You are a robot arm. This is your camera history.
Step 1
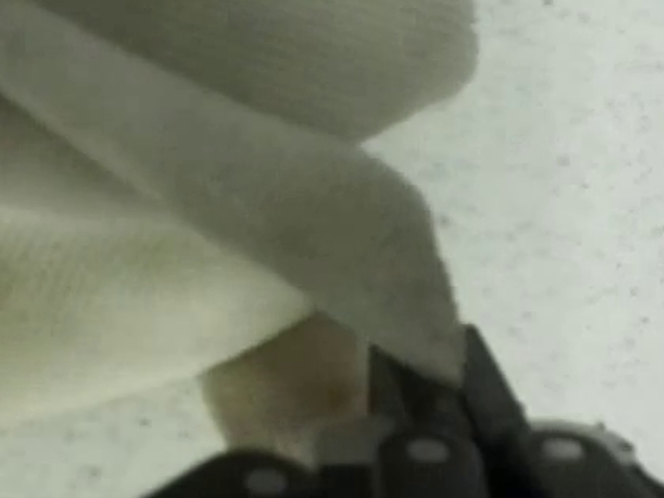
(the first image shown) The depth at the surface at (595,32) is 0.262 m.
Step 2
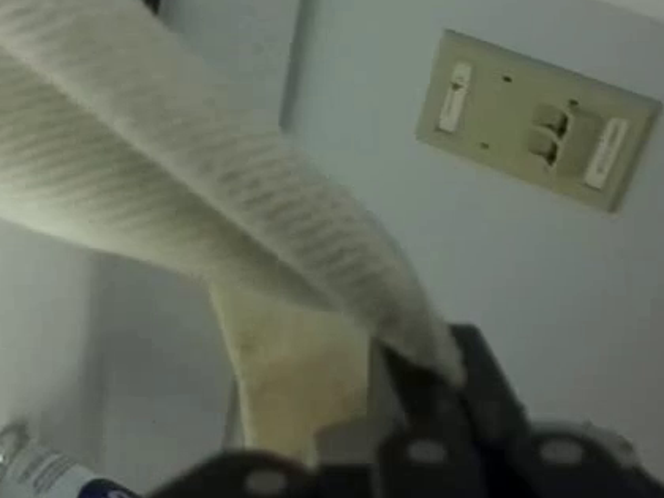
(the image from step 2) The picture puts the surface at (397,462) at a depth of 0.127 m.
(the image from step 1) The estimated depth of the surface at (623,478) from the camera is 0.128 m.
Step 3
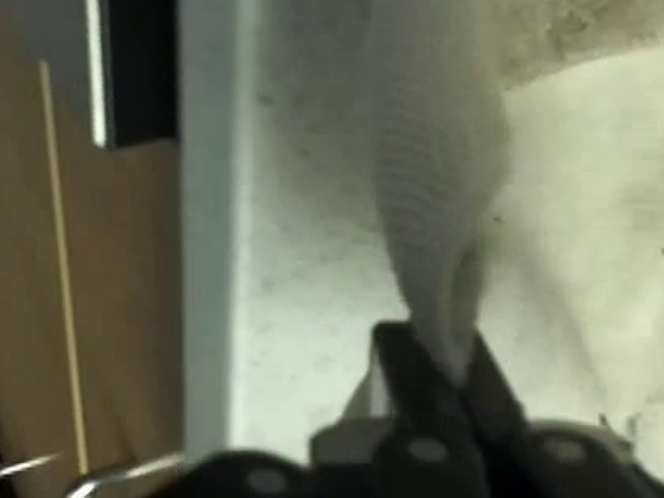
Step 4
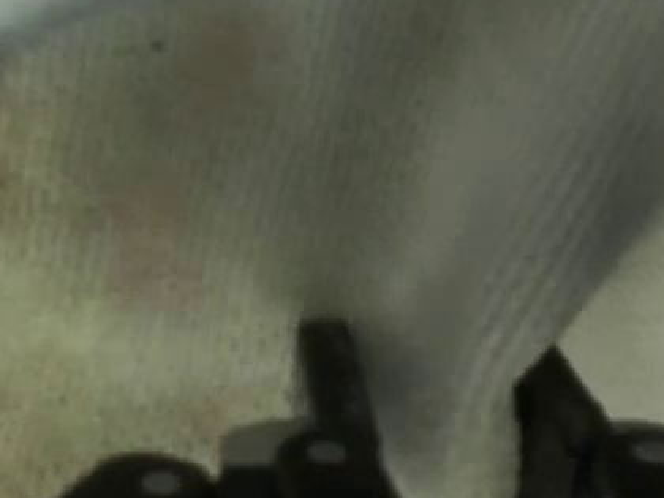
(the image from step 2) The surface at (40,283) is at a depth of 0.740 m.
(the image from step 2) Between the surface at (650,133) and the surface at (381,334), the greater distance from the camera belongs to the surface at (650,133).
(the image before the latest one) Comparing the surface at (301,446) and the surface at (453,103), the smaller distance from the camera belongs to the surface at (453,103).
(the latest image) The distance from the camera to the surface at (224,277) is 0.158 m.
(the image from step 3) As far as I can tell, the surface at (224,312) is 0.246 m from the camera.
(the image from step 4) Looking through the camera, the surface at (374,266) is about 0.159 m away.
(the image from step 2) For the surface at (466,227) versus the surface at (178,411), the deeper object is the surface at (178,411).
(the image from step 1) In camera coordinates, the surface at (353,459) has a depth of 0.137 m.
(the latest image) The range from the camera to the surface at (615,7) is 0.158 m.
